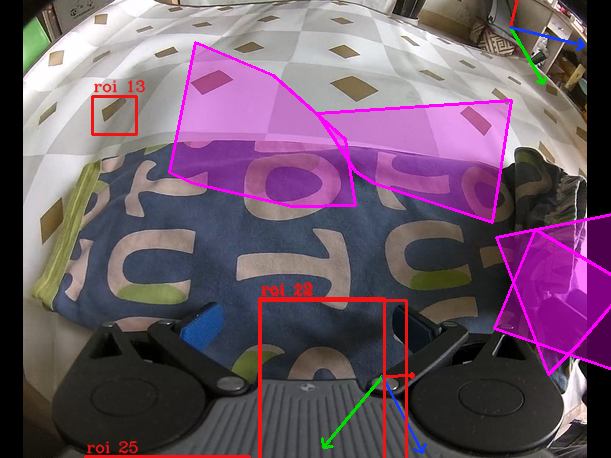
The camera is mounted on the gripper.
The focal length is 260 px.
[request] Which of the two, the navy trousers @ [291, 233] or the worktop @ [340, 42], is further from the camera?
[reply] My answer is the worktop.
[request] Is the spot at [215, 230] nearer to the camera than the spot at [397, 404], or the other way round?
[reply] The spot at [397, 404], by the look of it.
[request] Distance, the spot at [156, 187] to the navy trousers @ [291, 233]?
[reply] Best guess: 4.6 in.
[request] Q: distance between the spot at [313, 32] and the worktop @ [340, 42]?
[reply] roughly 2.6 in
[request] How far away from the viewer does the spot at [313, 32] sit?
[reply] Roughly 15.5 in.
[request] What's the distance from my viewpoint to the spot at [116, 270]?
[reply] Roughly 6.0 in.
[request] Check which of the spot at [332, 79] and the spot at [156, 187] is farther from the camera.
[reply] The spot at [332, 79], by depth.
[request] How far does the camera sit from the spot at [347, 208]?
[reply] I'd say 7.5 in.
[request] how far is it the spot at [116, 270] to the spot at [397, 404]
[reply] Around 7.4 in.
